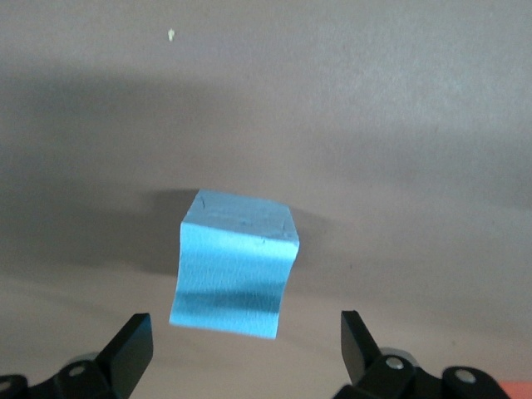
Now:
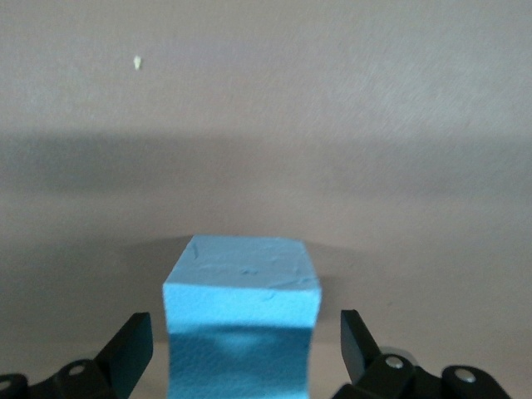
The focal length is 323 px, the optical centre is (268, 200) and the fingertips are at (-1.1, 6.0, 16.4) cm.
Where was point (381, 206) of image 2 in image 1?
[357, 186]
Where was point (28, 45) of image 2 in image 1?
[75, 3]
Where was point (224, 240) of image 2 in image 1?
[226, 197]
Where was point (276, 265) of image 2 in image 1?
[267, 221]
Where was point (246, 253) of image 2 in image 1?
[244, 209]
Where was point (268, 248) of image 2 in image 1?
[261, 207]
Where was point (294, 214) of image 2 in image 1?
[285, 183]
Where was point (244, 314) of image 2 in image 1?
[240, 253]
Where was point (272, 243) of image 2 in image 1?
[264, 203]
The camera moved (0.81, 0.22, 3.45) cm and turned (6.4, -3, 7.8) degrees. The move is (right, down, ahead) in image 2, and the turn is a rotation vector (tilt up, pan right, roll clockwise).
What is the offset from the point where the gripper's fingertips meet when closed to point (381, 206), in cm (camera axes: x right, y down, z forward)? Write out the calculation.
Match in image 1: (357, 186)
Lens distortion: small
Corrected for the turn = (357, 186) rotated by (-6.4, 3, -7.8) degrees = (375, 209)
Disparity in x = 375 − 381 = -6 px, too small to triangulate
Depth ≈ 17.5 cm
Right of the camera = (x − centre x) × depth ÷ focal length = (381 − 268) × 17.5 ÷ 323 = 6.1 cm
Down from the camera = (y − centre y) × depth ÷ focal length = (206 − 200) × 17.5 ÷ 323 = 0.3 cm
Offset = (right, down, depth) − fingertips = (6.1, 0.3, 17.5) − (-1.1, 6.0, 16.4) = (7.2, -5.7, 1.1) cm
Between the fingers? no
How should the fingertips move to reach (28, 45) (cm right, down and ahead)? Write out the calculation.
Match in image 1: (75, 3)
Lens distortion: small
Corrected for the turn = (75, 3) rotated by (-6.4, 3, -7.8) degrees = (86, 78)
Disparity in x = 86 − 28 = 58 px
Pixels from centre = 86 − 268 = -182 px
Depth = (focal length × move right − pixels from centre × move ahead) ÷ disparity = (323 × 0.81 − (-182) × 3.45) ÷ 58 = (261.63 − (-627.9)) ÷ 58 = 889.53 ÷ 58 = 15.3 cm
Right of the camera ≈ -11.5 cm
Down from the camera ≈ -7.5 cm
Offset = (right, down, depth) − fingertips = (-11.5, -7.5, 15.3) − (-1.1, 6.0, 16.4) = (-10.4, -13.5, -1.1) cm
Between the fingers? no
